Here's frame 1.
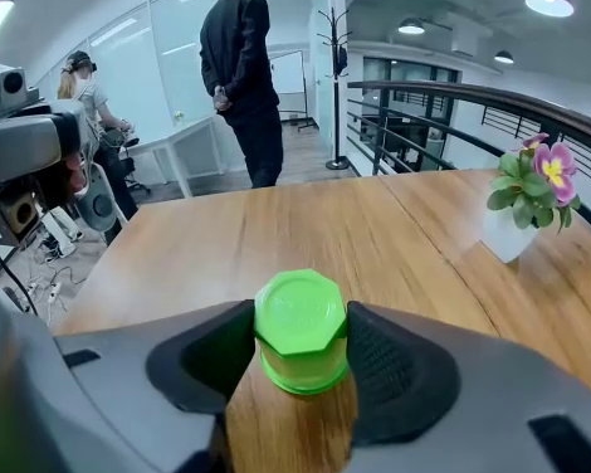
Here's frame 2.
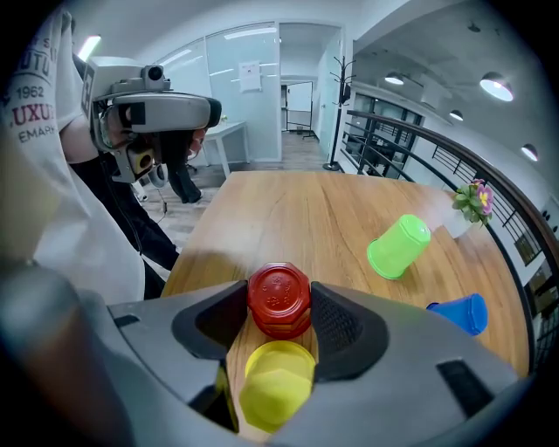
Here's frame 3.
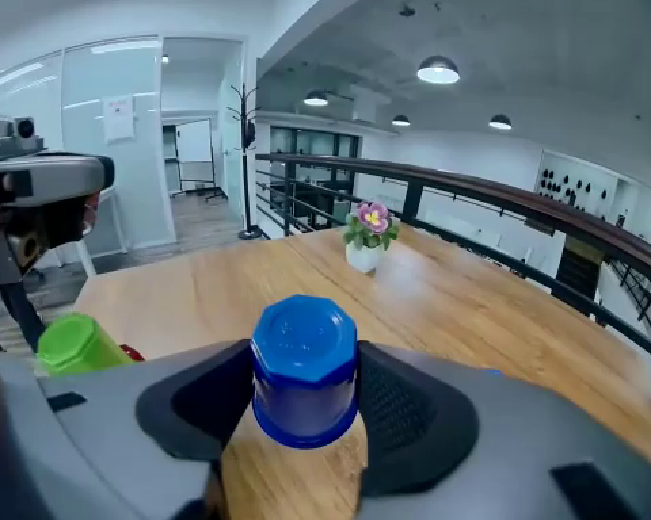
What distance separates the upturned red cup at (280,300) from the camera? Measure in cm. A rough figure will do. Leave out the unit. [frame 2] 8
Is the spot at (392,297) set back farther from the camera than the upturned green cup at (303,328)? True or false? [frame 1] True.
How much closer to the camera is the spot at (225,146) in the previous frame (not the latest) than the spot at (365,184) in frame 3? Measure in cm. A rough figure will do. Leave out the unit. 382
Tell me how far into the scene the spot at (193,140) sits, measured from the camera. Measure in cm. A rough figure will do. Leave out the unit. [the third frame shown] 319
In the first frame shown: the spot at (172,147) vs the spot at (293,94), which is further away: spot at (293,94)
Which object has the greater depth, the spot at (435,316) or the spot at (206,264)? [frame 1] spot at (206,264)
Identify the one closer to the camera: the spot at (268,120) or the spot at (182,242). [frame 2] spot at (182,242)
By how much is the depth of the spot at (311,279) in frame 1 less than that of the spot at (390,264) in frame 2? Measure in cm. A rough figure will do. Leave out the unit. 5
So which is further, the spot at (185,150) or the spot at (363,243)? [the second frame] spot at (363,243)
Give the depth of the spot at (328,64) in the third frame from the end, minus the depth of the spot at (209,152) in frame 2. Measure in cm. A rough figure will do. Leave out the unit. -66
